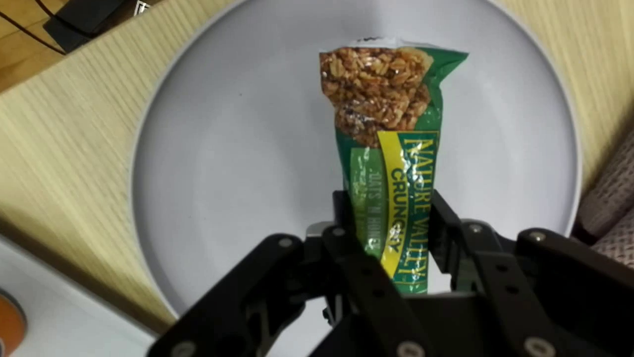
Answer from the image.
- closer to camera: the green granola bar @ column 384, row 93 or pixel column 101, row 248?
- the green granola bar @ column 384, row 93
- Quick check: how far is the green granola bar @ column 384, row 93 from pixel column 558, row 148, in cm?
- approx. 14.1 cm
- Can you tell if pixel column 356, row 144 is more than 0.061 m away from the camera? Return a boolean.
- true
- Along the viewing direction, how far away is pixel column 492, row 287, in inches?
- approx. 3.5 in
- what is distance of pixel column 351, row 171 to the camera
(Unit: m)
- approx. 0.146 m
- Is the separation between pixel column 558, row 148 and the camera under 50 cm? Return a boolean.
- true
